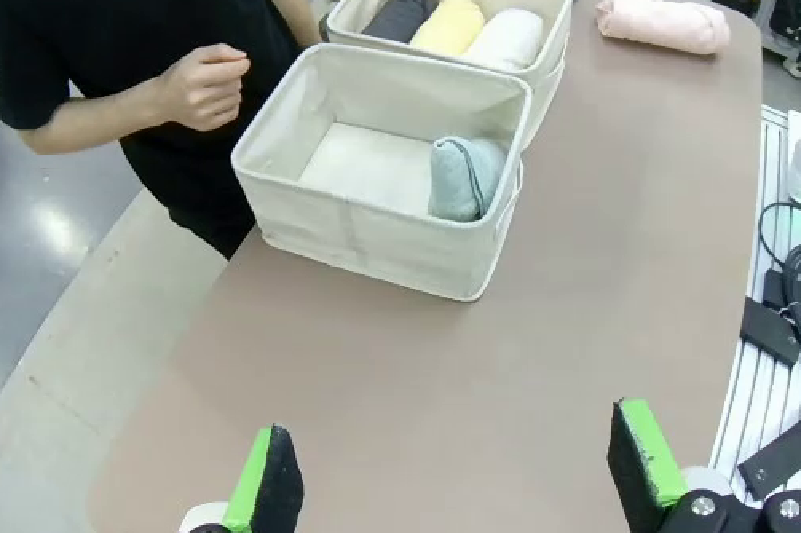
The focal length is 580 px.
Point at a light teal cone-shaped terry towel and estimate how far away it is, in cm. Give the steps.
Position in the image: (466, 179)
Endpoints: (431, 177), (498, 181)
Size in the image = √((498 - 431)² + (181 - 177)²) = 67 px
Real size ≈ 6.6 cm
Distance = focal length × real size / size in the image = 580 × 6.6 / 67 = 57.1 cm
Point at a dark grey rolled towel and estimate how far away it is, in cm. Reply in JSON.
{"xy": [398, 13], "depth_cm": 78.7}
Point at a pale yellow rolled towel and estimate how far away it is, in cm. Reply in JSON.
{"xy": [450, 27], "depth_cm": 74.5}
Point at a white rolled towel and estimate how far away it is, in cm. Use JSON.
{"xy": [506, 37], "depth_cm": 72.6}
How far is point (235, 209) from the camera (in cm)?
91.9
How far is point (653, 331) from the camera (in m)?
0.60
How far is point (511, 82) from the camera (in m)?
0.62
